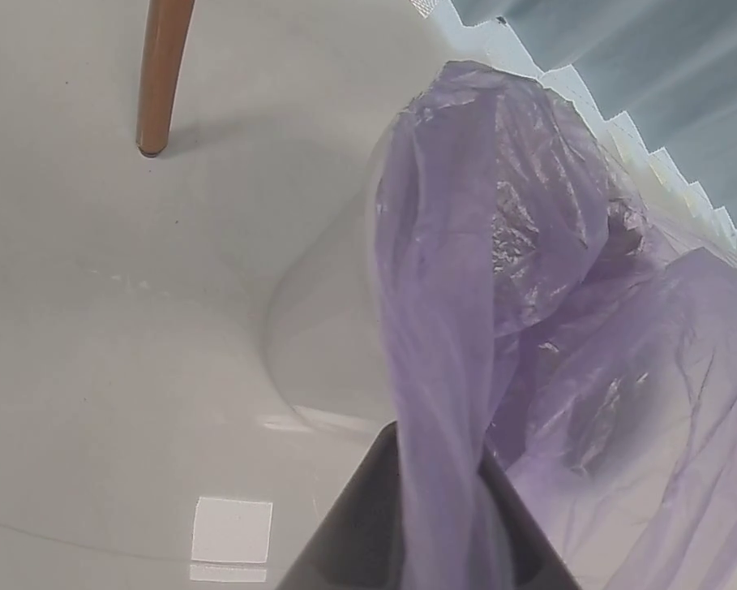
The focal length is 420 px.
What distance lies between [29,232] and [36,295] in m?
0.05

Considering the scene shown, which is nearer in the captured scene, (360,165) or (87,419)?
(87,419)

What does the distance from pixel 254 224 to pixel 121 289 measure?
0.13 meters

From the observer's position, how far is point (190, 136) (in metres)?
0.36

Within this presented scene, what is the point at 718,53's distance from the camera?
505 mm

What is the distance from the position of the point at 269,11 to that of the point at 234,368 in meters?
0.41

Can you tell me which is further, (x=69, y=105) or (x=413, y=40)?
(x=413, y=40)

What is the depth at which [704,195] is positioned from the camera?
0.98 metres

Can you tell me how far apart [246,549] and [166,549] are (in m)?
0.06

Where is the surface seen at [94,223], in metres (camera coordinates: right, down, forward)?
(-0.225, -0.049, 0.310)

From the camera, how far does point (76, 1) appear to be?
317 millimetres

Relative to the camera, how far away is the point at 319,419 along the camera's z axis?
36.9cm

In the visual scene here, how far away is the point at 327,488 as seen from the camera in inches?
14.25

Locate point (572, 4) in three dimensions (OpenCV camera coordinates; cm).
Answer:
(33.3, -46.8, 53.1)

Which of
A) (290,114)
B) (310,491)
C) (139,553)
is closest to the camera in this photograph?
(139,553)

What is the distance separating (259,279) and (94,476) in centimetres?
20.7

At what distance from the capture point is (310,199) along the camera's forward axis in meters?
0.41

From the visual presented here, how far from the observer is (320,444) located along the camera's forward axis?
14.47 inches

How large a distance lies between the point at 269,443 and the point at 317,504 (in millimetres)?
68

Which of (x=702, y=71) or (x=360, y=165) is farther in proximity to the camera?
(x=702, y=71)

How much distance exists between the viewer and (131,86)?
34.0 centimetres

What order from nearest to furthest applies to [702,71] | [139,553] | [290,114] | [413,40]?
[139,553] < [290,114] < [413,40] < [702,71]

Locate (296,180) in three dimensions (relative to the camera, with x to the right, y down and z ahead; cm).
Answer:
(-7.4, -11.2, 40.7)
